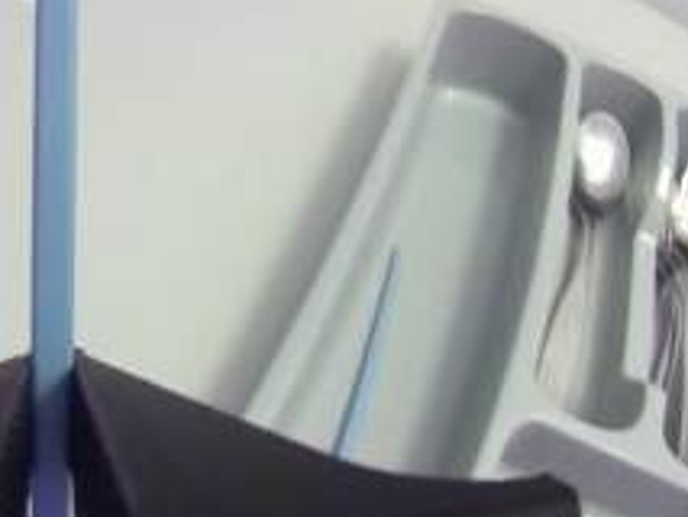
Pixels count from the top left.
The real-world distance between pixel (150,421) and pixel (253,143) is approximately thirty-three centimetres.
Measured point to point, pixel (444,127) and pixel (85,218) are twenty-one centimetres apart.
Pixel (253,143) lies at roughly thirty-nine centimetres from the camera.
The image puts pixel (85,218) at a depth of thirty-three centimetres.
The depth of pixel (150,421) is seven centimetres.
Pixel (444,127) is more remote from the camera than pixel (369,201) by twelve centimetres.
